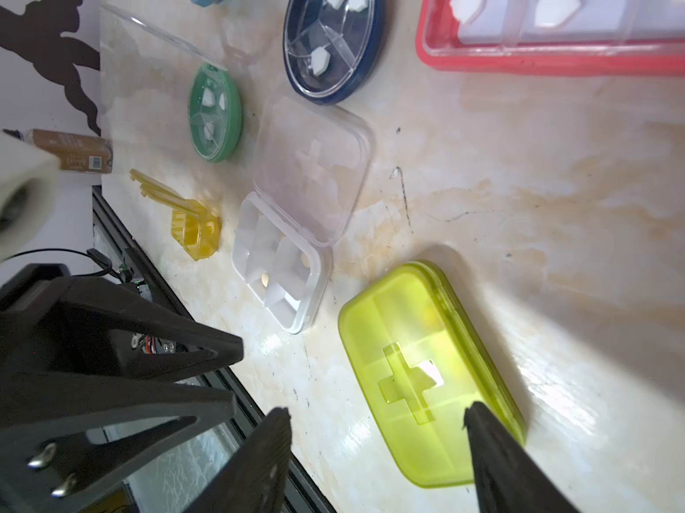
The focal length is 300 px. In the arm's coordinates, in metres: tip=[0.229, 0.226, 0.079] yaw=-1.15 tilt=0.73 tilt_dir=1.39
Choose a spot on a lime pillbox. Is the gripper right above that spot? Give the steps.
Lime pillbox: pixel (423, 366)
Where the gripper would land: (449, 366)
Error right in the picture ≈ -0.014 m
Error up in the picture ≈ -0.004 m
Picture right, in the arm's axes = (cos(yaw), sin(yaw)) = (cos(-1.15), sin(-1.15)) = (0.408, -0.913)
Picture up, in the arm's axes = (-sin(yaw), cos(yaw)) = (0.913, 0.408)
Move = error right × picture right + error up × picture up = -0.014 × (0.408, -0.913) + (-0.004) × (0.913, 0.408) = (-0.009, 0.011) m
Goal = tip + move = (0.229, 0.226) + (-0.009, 0.011) = (0.220, 0.237) m
Length of the move = √((-0.009)² + 0.011²) = 0.014 m
Lined up (within 0.02 m)? 0.014 < 0.02, so yes
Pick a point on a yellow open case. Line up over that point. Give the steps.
Yellow open case: pixel (194, 229)
Where the gripper would land: (449, 366)
Error right in the picture ≈ -0.264 m
Error up in the picture ≈ 0.060 m
Picture right, in the arm's axes = (cos(yaw), sin(yaw)) = (cos(-1.15), sin(-1.15)) = (0.408, -0.913)
Picture up, in the arm's axes = (-sin(yaw), cos(yaw)) = (0.913, 0.408)
Move = error right × picture right + error up × picture up = -0.264 × (0.408, -0.913) + 0.060 × (0.913, 0.408) = (-0.053, 0.266) m
Goal = tip + move = (0.229, 0.226) + (-0.053, 0.266) = (0.176, 0.492) m
Length of the move = √((-0.053)² + 0.266²) = 0.271 m
Lined up already (within 0.02 m)? 0.271 ≥ 0.02, so no
